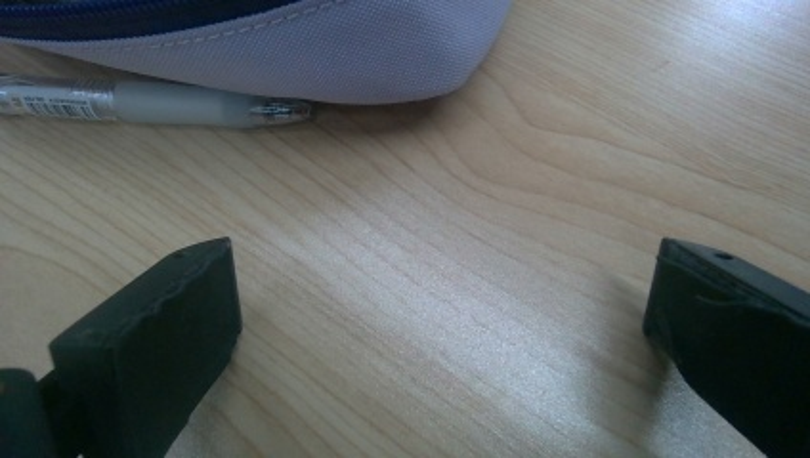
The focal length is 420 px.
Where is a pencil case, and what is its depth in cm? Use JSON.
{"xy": [341, 52], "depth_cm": 9.2}
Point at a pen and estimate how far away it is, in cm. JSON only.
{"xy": [148, 102], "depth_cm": 11.6}
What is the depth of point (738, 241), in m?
0.106
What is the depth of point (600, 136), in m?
0.120
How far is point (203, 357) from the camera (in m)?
0.071
